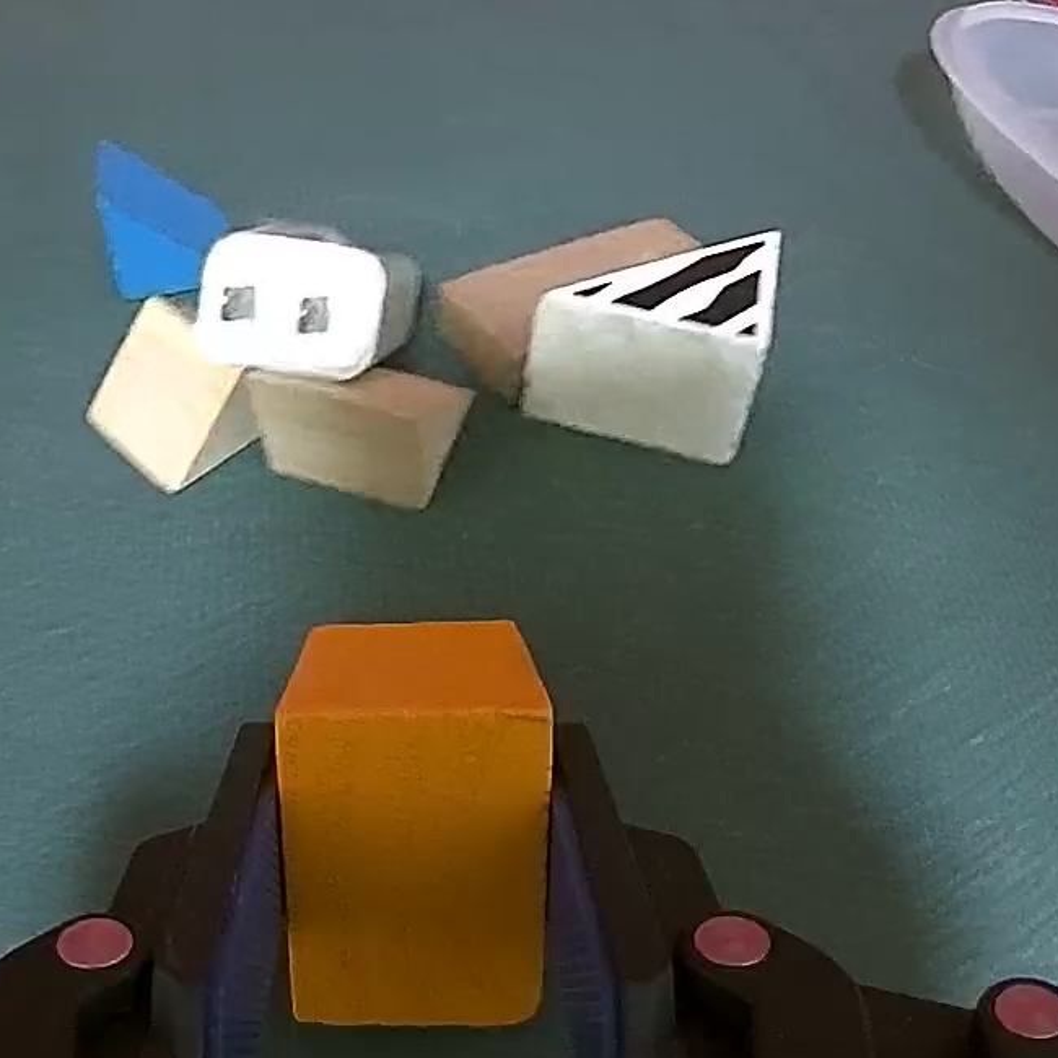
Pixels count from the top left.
If the picture were mirrored horizontally, on which side of the wedge-like block at <358, 437> would the pale block at <170, 396> show up, right or left? -> right
To line the pale block at <170, 396> up horizontally with the brown block at <494, 323> in the image, which way should it slide, right or left? -> right
Does the wedge-like block at <358, 437> appear somewhere other than left of the photo's centre? -> no
